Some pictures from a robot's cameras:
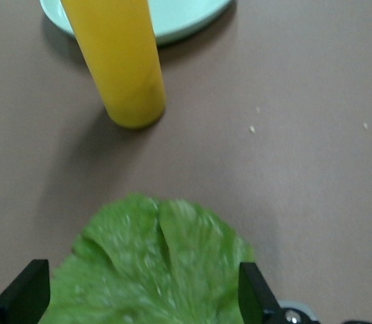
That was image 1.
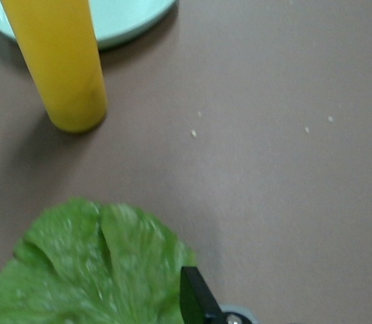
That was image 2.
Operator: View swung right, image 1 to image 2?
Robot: yes
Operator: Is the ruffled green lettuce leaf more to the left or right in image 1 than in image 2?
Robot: right
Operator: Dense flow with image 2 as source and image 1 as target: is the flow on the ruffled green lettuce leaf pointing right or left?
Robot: right
